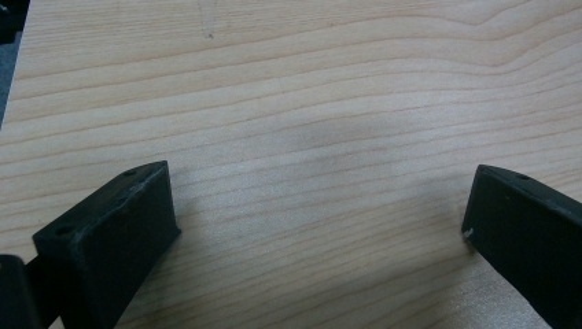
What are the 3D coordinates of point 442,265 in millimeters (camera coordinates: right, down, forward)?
(40, 26, 78)

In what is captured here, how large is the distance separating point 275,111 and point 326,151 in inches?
0.83

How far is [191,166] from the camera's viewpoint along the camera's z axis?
8.8cm

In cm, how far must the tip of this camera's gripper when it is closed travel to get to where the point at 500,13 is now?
10.0

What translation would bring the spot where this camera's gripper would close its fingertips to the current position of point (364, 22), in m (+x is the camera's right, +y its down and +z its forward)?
(0.019, -0.062, 0.000)

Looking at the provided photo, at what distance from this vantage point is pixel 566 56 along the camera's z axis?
0.359ft

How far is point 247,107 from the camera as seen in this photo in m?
0.10

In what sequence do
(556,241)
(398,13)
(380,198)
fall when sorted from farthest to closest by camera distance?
1. (398,13)
2. (380,198)
3. (556,241)

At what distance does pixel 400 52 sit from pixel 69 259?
11.2cm

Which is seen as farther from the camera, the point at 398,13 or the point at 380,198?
the point at 398,13

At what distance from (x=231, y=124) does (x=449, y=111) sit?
0.07 m

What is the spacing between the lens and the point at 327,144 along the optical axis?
0.302ft

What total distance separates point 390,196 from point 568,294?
0.04m

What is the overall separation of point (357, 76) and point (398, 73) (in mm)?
15

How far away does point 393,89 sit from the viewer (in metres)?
0.10

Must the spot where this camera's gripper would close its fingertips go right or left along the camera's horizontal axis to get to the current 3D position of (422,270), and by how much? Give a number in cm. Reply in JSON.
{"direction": "right", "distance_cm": 2.5}

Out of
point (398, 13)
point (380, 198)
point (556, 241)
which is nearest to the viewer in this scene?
point (556, 241)

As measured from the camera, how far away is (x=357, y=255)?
7.8 cm

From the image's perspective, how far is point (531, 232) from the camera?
70 mm

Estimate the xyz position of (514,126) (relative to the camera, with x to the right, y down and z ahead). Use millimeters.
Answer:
(73, -12, 96)

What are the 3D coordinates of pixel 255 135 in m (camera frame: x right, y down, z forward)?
(-0.011, -0.009, 0.092)

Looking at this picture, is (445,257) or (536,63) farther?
(536,63)

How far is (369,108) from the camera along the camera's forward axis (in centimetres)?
9.8

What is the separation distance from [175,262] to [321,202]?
4.9cm

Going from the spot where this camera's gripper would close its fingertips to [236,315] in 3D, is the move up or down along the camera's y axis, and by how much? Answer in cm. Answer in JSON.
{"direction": "down", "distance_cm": 2.9}

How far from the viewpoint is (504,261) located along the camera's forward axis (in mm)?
79

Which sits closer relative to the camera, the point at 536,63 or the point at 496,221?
the point at 496,221
